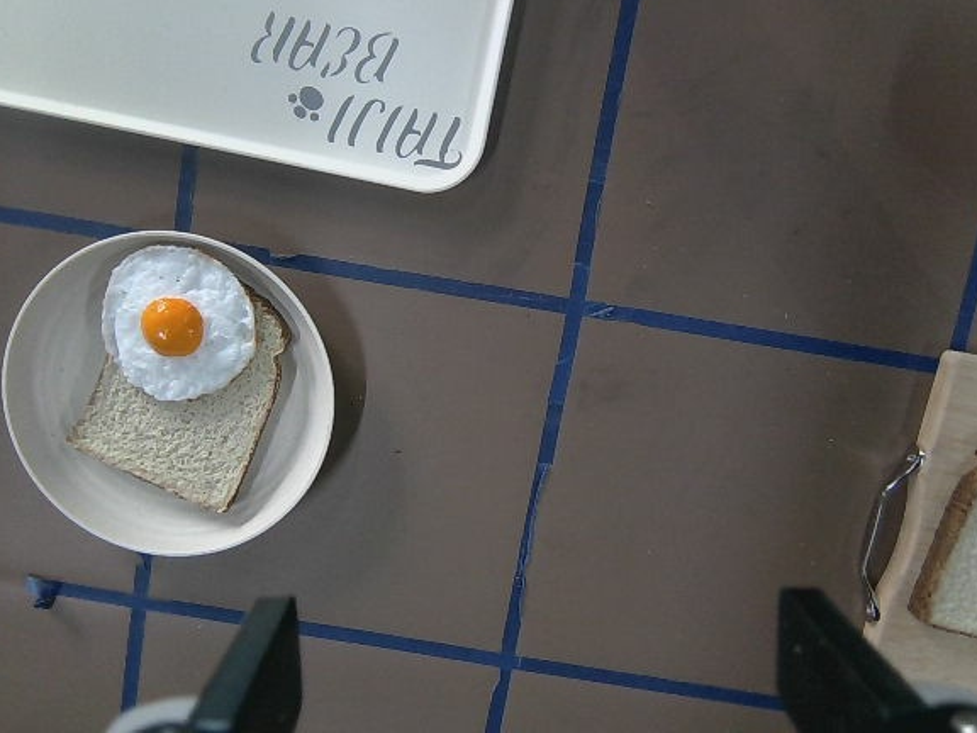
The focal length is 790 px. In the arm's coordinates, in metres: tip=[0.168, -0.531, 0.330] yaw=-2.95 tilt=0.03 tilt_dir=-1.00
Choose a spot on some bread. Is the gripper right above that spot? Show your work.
Bread: at (972, 545)
Spot straight below the gripper: (502, 374)
Offset right in the picture ~ 0.281 m
Offset up in the picture ~ -0.109 m
Picture right, in the arm's axes = (cos(yaw), sin(yaw)) = (cos(-2.95), sin(-2.95)) = (-0.982, -0.190)
Picture up, in the arm's axes = (-sin(yaw), cos(yaw)) = (0.190, -0.982)
Move = offset right * picture right + offset up * picture up = 0.281 * (-0.982, -0.190) + (-0.109) * (0.190, -0.982) = (-0.297, 0.054) m
New position = tip + move = (0.168, -0.531) + (-0.297, 0.054) = (-0.129, -0.477) m
Length of the move = sqrt((-0.297)**2 + 0.054**2) = 0.302 m
Lined up (within 0.02 m)? 0.302 >= 0.02, so no
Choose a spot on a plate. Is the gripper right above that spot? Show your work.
Plate: at (48, 428)
Spot straight below the gripper: (502, 374)
Offset right in the picture ~ -0.279 m
Offset up in the picture ~ -0.024 m
Picture right, in the arm's axes = (cos(yaw), sin(yaw)) = (cos(-2.95), sin(-2.95)) = (-0.982, -0.190)
Picture up, in the arm's axes = (-sin(yaw), cos(yaw)) = (0.190, -0.982)
Move = offset right * picture right + offset up * picture up = -0.279 * (-0.982, -0.190) + (-0.024) * (0.190, -0.982) = (0.269, 0.077) m
New position = tip + move = (0.168, -0.531) + (0.269, 0.077) = (0.437, -0.454) m
Length of the move = sqrt(0.269**2 + 0.077**2) = 0.280 m
Lined up (within 0.02 m)? 0.280 >= 0.02, so no
